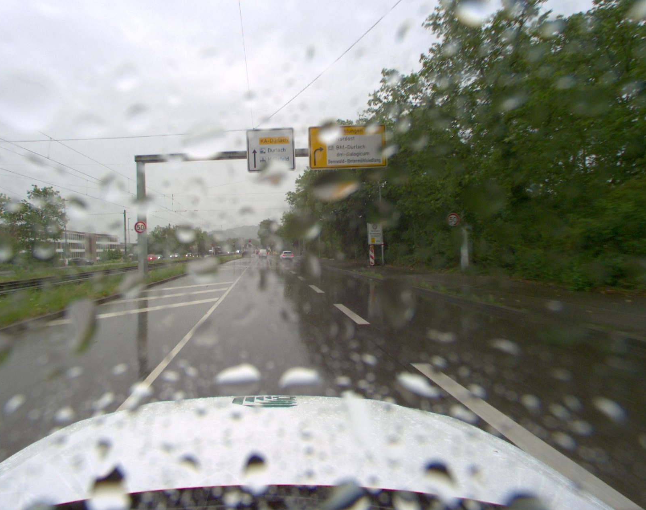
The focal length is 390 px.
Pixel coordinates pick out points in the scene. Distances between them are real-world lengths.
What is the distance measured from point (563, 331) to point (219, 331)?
6.49 metres

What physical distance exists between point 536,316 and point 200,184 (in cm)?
1416

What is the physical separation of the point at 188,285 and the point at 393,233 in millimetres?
18244

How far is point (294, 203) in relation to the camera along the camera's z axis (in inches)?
737

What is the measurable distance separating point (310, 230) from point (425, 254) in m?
8.69

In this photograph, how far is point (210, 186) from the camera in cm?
1783

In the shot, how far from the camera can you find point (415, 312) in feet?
96.6

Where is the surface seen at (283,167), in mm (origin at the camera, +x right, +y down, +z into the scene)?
(-1991, -4088, 18212)

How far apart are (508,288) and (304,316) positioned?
28.2 ft

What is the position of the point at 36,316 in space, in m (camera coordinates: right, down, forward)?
(-6.25, 1.33, 7.58)

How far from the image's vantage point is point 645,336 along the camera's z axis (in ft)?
23.0

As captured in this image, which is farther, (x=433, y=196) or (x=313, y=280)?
(x=433, y=196)

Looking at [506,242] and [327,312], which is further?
[327,312]

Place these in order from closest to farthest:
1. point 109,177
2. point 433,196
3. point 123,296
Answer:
1. point 123,296
2. point 109,177
3. point 433,196

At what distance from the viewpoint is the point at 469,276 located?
59.8 ft

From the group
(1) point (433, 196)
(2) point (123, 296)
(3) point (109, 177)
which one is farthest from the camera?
(1) point (433, 196)

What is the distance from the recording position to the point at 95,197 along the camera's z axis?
16.6m

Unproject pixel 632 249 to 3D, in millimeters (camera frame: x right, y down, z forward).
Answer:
(8245, -167, 12229)

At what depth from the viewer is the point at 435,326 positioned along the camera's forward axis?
8.12 m

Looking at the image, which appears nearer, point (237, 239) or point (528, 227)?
point (528, 227)

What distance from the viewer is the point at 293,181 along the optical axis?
18.6 m

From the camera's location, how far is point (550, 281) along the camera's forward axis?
14356 millimetres

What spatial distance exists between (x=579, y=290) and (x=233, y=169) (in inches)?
537
